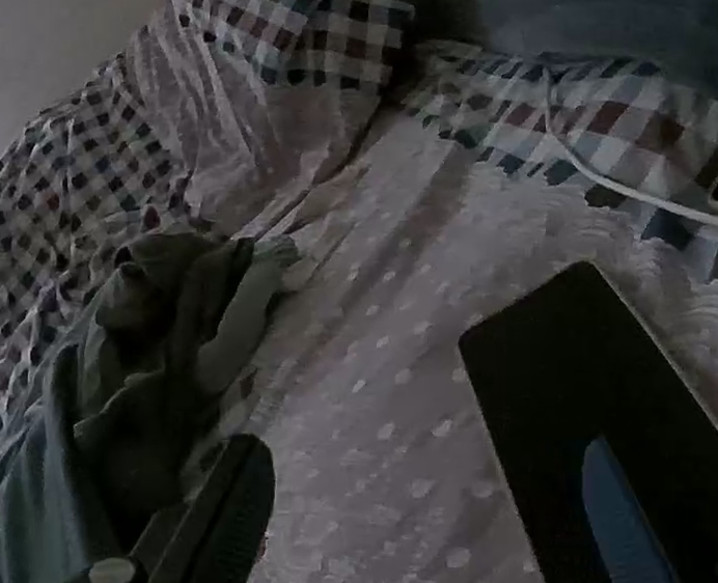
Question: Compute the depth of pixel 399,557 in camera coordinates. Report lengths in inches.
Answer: Pixel 399,557 sits about 9.5in away.

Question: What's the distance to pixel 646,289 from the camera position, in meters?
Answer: Looks like 0.252m.

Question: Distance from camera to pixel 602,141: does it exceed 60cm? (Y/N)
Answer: N.

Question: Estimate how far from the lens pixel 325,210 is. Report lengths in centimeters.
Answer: Looks like 63.8cm.

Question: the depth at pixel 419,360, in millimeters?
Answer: That's 320mm.

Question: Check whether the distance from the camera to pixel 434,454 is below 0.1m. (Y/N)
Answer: N.

